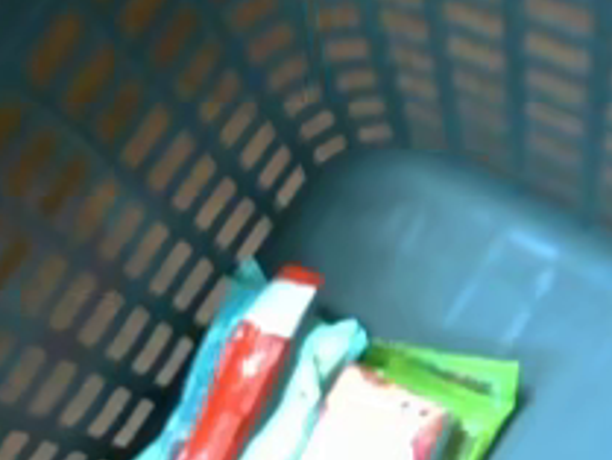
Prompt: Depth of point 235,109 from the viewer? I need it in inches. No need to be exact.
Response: 17 in

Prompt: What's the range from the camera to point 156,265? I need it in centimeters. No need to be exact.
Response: 43 cm

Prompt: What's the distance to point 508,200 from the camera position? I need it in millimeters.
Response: 473 mm

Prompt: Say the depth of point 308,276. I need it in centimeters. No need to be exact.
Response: 44 cm

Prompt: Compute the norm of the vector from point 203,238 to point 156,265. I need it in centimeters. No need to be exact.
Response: 3 cm

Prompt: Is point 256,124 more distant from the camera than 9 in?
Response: yes

